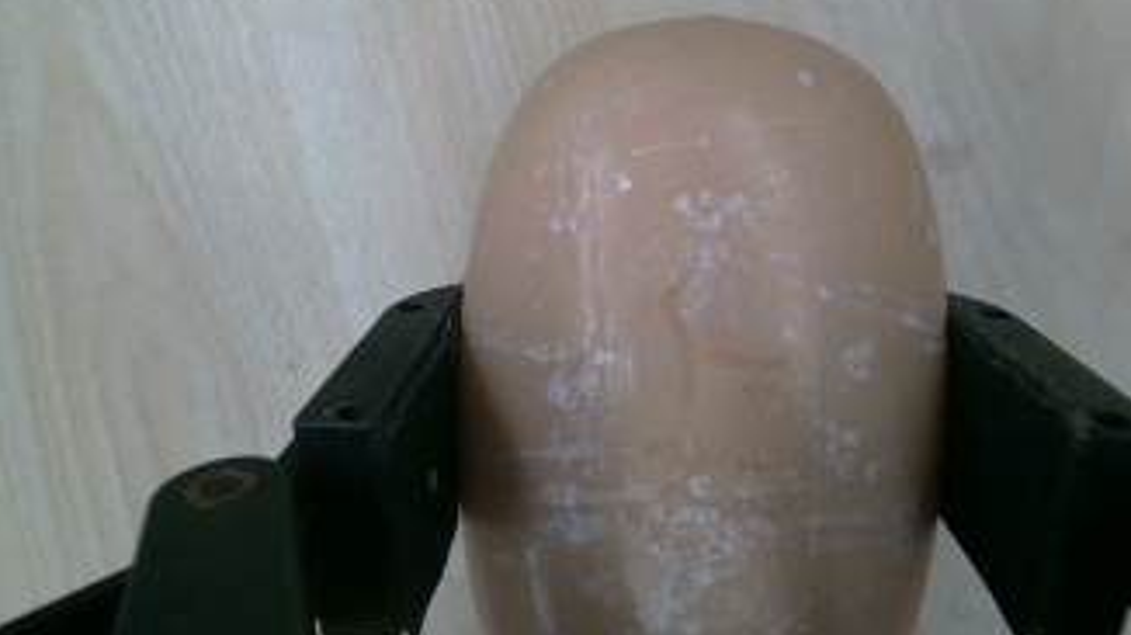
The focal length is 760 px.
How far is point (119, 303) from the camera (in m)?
0.133
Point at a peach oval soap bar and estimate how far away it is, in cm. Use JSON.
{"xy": [702, 369], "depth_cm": 7.2}
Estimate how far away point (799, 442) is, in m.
0.072
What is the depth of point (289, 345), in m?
0.133
